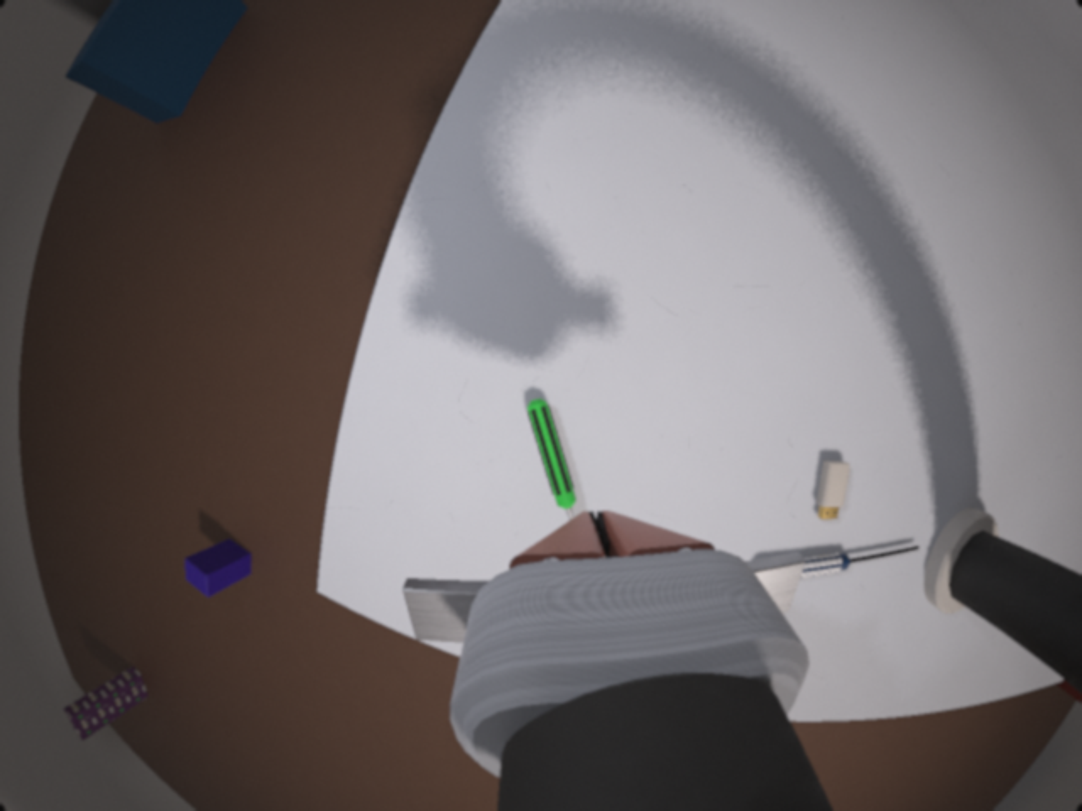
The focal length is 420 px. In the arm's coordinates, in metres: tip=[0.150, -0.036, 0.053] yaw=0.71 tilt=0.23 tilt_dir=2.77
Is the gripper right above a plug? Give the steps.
Plug: at (832, 489)
Going straight down, the gripper lands at: (593, 470)
Gap right in the image ≈ 0.155 m
Gap up in the image ≈ -0.018 m
Image right, in the arm's axes = (cos(yaw), sin(yaw)) = (cos(0.71), sin(0.71)) = (0.758, 0.652)
Image up, in the arm's axes = (-sin(yaw), cos(yaw)) = (-0.652, 0.758)
Move = gap right × image right + gap up × image up = 0.155 × (0.758, 0.652) + (-0.018) × (-0.652, 0.758) = (0.129, 0.087) m
New position = tip + move = (0.150, -0.036) + (0.129, 0.087) = (0.279, 0.051) m
Distance to move = √(0.129² + 0.087²) = 0.156 m
Lined up (within 0.02 m)? 0.156 ≥ 0.02, so no
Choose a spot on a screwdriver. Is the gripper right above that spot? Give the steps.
Screwdriver: at (551, 455)
Going straight down, the gripper lands at: (593, 470)
Gap right in the image ≈ -0.024 m
Gap up in the image ≈ 0.011 m
Image right, in the arm's axes = (cos(yaw), sin(yaw)) = (cos(0.71), sin(0.71)) = (0.758, 0.652)
Image up, in the arm's axes = (-sin(yaw), cos(yaw)) = (-0.652, 0.758)
Move = gap right × image right + gap up × image up = -0.024 × (0.758, 0.652) + 0.011 × (-0.652, 0.758) = (-0.025, -0.007) m
New position = tip + move = (0.150, -0.036) + (-0.025, -0.007) = (0.125, -0.043) m
Distance to move = √((-0.025)² + (-0.007)²) = 0.026 m
Lined up (within 0.02 m)? 0.026 ≥ 0.02, so no
